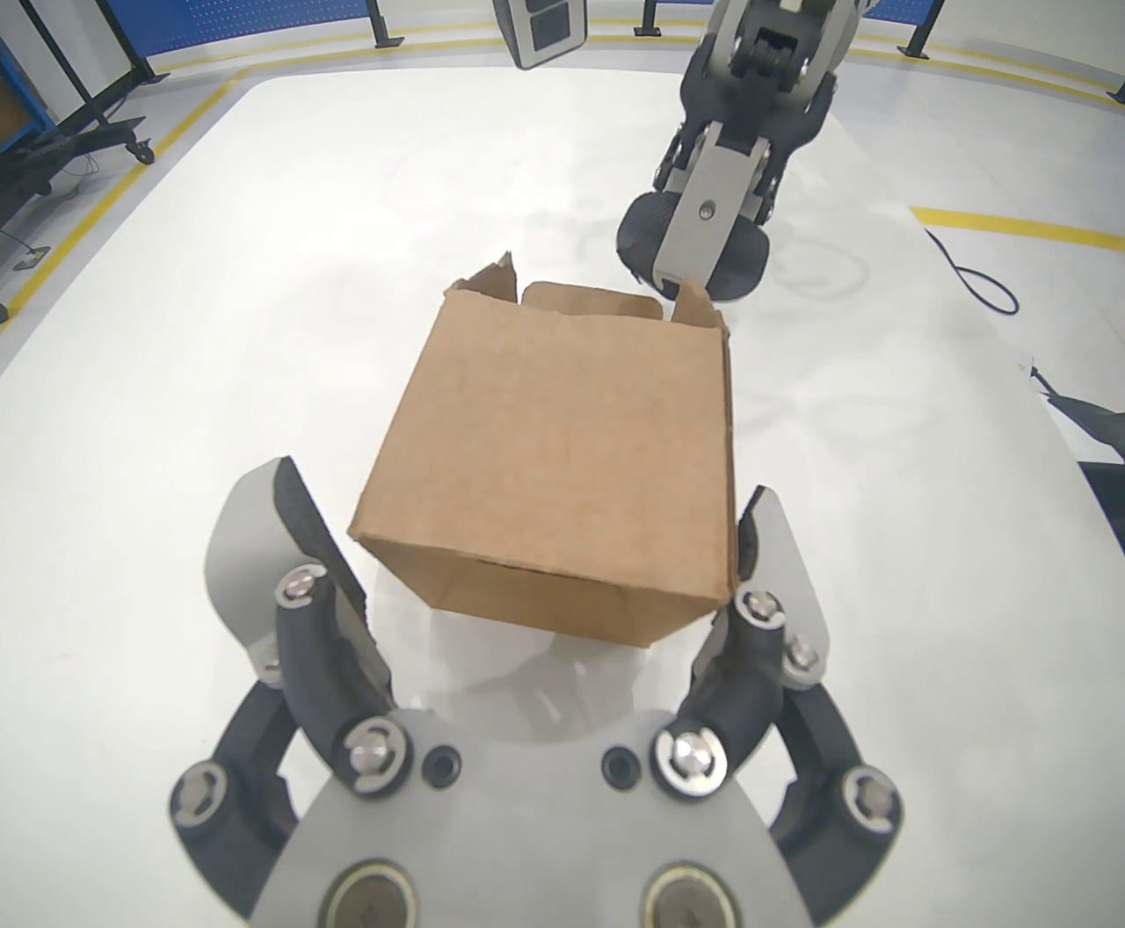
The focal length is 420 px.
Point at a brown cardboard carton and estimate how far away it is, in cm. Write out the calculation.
Location: (552, 478)
Opposite edges: (392, 421), (731, 474)
Span in the image = sqrt((731 - 392)**2 + (474 - 421)**2) = 343 px
True span ~ 8.3 cm
Depth = focal length * true span / span in the image = 420 * 8.3 / 343 = 10.2 cm
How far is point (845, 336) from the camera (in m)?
0.233
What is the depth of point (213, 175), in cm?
32.1
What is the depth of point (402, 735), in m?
0.061
